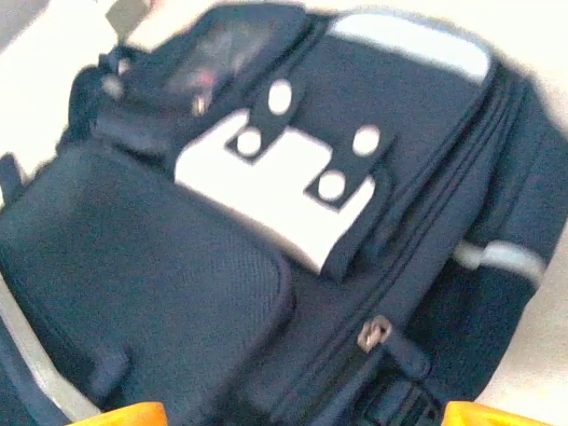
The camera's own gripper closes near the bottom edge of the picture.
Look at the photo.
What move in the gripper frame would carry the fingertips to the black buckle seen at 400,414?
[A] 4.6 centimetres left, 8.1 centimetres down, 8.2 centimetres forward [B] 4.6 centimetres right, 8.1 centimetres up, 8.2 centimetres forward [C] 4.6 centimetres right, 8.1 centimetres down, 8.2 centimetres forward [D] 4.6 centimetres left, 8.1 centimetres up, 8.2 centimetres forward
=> [C]
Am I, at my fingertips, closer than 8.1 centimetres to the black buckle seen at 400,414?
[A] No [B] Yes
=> [A]
